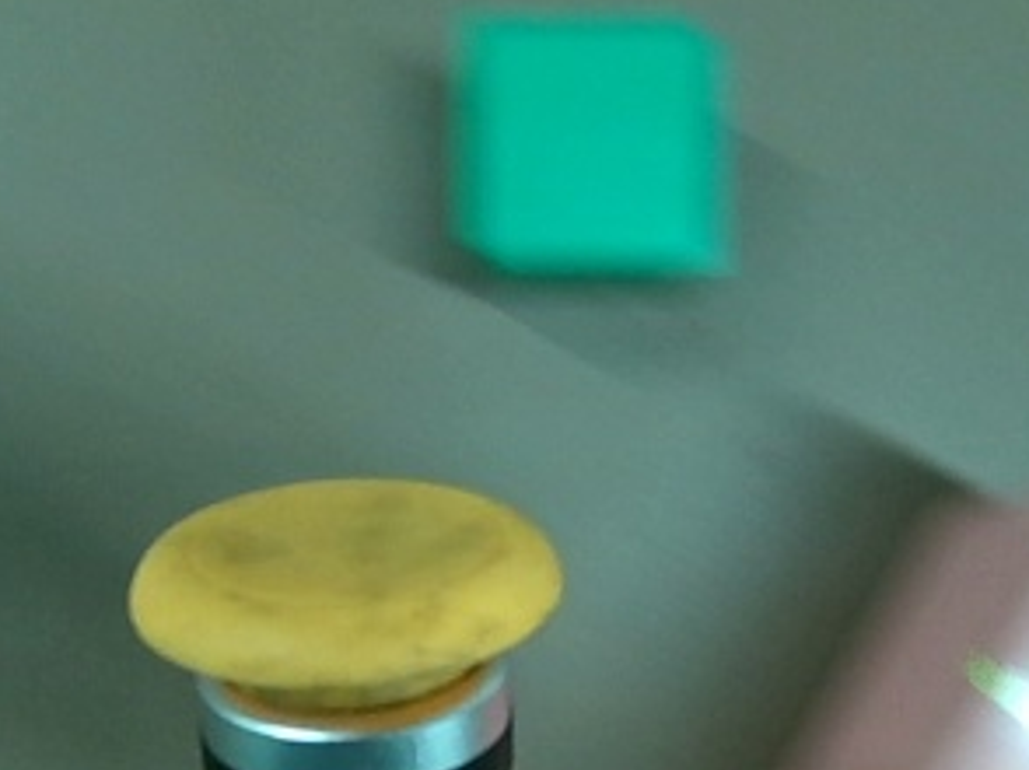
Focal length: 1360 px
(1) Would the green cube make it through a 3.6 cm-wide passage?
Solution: no
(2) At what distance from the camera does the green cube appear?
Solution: 27.1 cm
